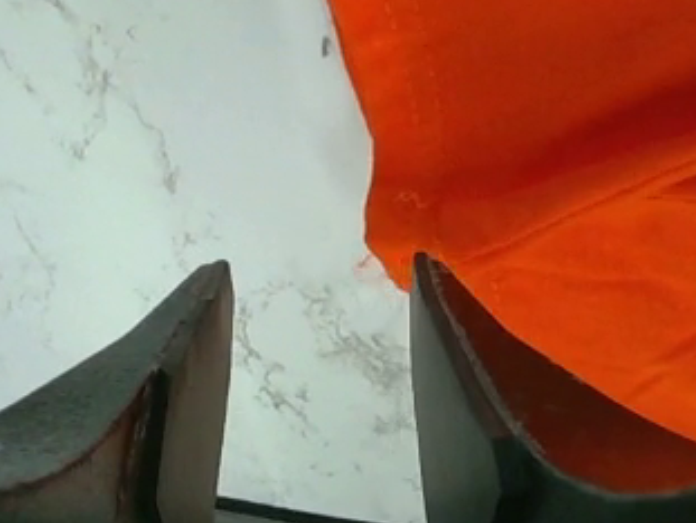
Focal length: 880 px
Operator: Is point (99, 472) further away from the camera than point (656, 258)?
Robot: nope
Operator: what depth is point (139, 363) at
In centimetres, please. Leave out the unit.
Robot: 10.0
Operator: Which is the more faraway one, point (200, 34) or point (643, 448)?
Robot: point (200, 34)
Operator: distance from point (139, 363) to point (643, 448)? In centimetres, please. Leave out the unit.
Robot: 5.4
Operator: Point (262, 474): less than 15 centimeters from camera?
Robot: nope
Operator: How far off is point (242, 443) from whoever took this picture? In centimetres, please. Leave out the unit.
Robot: 31.9
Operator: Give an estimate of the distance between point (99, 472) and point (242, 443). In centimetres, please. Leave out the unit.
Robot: 25.6
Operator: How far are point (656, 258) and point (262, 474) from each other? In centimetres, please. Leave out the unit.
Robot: 17.5
